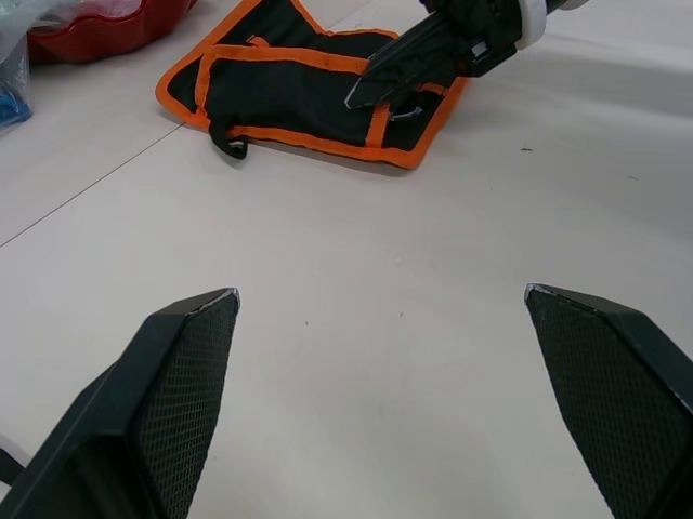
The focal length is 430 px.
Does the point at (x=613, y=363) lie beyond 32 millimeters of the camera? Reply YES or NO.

YES

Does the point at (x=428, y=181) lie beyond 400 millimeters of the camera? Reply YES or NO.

NO

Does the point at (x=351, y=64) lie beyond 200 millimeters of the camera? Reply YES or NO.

YES

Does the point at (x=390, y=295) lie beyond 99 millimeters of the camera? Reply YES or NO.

YES

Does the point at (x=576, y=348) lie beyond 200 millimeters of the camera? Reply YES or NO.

NO

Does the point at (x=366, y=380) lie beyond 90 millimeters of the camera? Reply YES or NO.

YES

